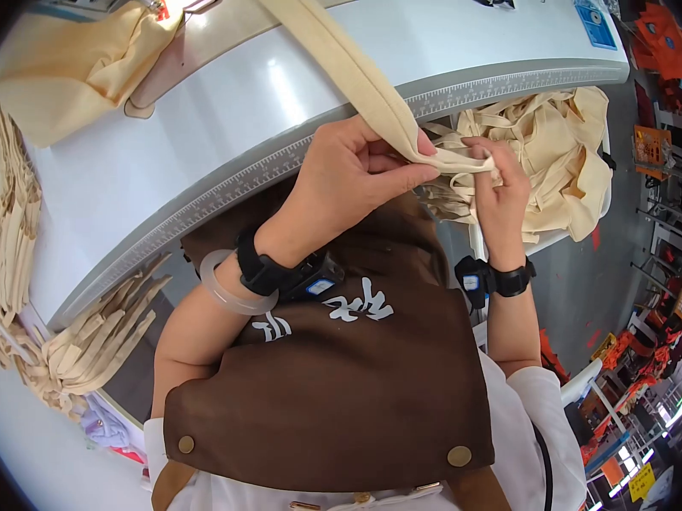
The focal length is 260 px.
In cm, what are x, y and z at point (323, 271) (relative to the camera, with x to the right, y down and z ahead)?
(-1.5, 1.3, 22.1)

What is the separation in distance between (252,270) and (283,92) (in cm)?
14.5

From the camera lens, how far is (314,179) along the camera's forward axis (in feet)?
0.544

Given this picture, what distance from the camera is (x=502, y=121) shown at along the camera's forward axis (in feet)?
1.454

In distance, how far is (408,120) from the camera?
5.71 inches

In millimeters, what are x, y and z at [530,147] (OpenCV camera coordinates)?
(489, -278, 506)

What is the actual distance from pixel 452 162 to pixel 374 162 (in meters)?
0.063

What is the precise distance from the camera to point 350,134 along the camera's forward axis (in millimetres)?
157

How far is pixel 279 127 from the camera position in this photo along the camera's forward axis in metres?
0.187

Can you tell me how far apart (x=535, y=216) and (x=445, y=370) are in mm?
616

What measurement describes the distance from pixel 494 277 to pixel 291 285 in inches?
9.01

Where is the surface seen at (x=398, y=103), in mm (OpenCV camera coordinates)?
(34, -92, 137)

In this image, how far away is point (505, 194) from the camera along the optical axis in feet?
0.692

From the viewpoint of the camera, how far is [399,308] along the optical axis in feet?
0.701

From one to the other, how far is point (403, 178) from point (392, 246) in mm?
184

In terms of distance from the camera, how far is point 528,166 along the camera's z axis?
0.532 meters

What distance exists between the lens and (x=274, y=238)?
0.614 ft
